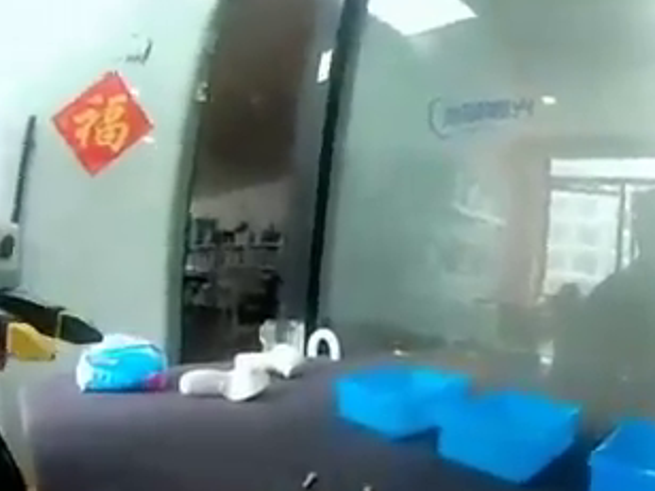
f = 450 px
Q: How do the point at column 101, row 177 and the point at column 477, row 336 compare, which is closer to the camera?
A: point at column 477, row 336
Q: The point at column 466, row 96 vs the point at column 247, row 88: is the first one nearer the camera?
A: Yes.
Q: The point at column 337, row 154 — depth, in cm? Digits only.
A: 110.5
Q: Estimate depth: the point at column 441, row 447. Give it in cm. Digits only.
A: 43.9
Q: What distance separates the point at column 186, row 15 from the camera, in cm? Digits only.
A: 181.0
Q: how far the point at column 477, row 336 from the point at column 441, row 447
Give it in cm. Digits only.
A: 37.0
